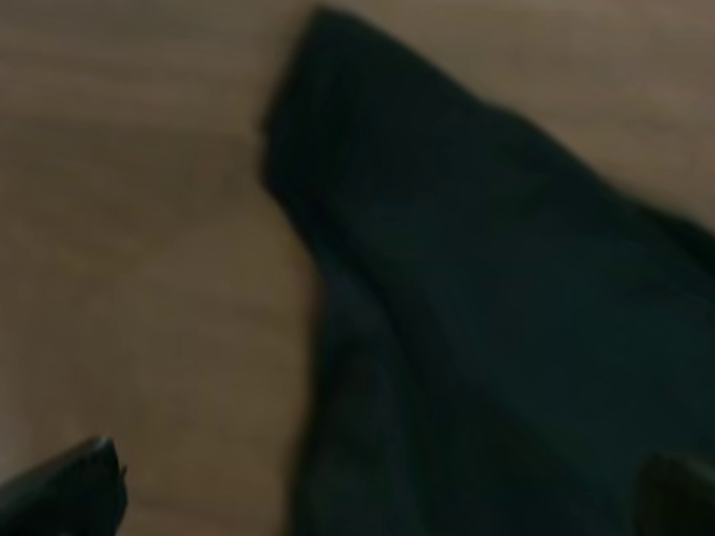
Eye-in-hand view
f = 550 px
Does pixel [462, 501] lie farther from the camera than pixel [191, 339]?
No.
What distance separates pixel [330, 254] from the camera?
330 mm.
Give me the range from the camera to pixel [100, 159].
372 mm.
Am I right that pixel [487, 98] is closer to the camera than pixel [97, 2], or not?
Yes.
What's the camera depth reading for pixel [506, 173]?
327 mm.
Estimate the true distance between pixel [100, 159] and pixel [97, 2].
132 mm.
